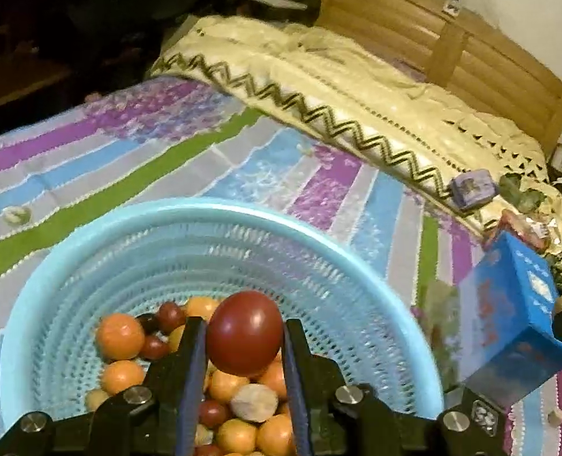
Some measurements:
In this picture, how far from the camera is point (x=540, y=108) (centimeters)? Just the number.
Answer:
136.4
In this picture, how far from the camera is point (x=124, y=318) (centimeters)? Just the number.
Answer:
28.8
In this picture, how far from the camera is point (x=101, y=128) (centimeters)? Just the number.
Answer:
56.5
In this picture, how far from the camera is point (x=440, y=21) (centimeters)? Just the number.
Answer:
138.9
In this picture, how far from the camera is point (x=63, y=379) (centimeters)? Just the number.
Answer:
22.2
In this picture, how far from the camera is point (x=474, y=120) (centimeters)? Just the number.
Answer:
120.6
